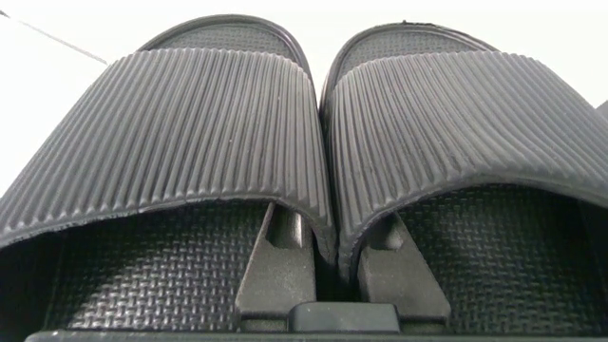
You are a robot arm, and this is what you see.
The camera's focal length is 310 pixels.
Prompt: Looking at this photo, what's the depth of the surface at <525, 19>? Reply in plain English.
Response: The depth is 15.3 inches.

